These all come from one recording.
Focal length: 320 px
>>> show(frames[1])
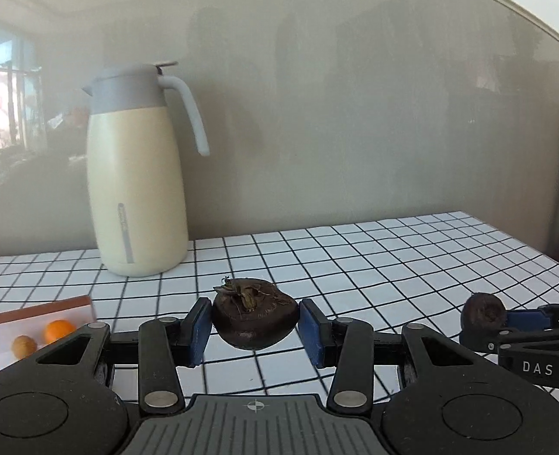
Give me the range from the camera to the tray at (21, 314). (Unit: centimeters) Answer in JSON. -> {"result_cm": 23.3}
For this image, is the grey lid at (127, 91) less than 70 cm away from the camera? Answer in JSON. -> {"result": true}
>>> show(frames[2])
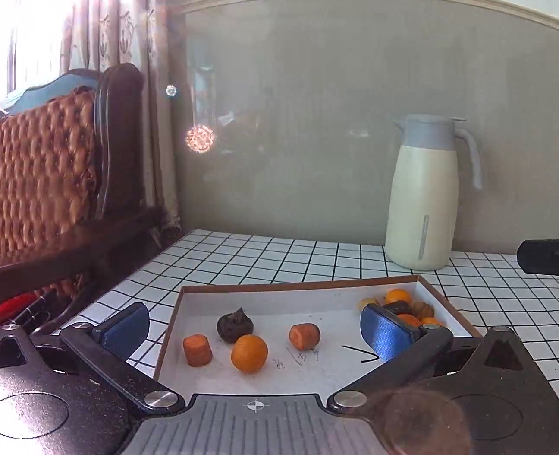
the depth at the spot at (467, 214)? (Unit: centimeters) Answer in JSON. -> {"result_cm": 62.8}
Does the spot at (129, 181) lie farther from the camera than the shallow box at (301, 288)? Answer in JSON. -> {"result": true}
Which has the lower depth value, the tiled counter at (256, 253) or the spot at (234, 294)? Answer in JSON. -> {"result": "spot at (234, 294)"}
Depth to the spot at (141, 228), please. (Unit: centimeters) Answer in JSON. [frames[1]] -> {"result_cm": 37.6}
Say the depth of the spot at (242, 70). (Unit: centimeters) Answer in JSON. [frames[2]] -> {"result_cm": 65.8}
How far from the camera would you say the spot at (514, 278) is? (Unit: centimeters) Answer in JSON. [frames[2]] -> {"result_cm": 49.3}
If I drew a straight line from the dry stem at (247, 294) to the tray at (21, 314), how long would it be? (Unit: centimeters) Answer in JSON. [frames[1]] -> {"result_cm": 26.2}
